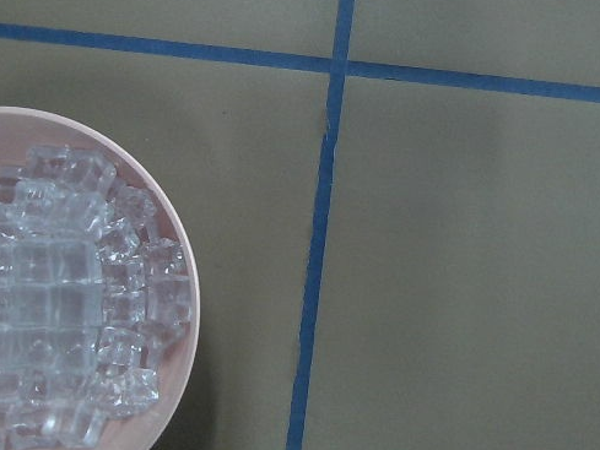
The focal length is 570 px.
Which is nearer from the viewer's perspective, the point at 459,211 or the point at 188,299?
the point at 188,299

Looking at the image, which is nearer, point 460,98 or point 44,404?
point 44,404

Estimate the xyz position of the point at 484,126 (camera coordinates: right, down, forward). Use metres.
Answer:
(0.121, -0.064, 0.368)

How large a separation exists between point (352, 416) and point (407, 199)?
14.5 cm

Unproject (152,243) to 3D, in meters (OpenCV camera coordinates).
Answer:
(-0.084, 0.010, 0.328)

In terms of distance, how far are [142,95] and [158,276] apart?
12.9 centimetres

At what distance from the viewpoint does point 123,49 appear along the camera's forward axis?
1.236 feet

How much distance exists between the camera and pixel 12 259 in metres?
0.315

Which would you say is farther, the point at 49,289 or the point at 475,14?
the point at 475,14

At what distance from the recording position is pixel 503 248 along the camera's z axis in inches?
14.43

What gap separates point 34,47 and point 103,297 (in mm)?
183

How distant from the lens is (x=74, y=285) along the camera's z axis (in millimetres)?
315

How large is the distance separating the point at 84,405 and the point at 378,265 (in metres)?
0.193

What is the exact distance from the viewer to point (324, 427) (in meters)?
0.369

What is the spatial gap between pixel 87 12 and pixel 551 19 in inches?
12.15

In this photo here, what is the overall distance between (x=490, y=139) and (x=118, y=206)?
0.236 m

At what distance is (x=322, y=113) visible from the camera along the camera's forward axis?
1.219ft

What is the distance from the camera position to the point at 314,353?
0.370 meters

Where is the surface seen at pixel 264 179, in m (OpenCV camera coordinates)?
(-0.023, -0.030, 0.372)

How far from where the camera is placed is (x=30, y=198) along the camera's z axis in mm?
316

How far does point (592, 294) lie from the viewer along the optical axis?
364 millimetres
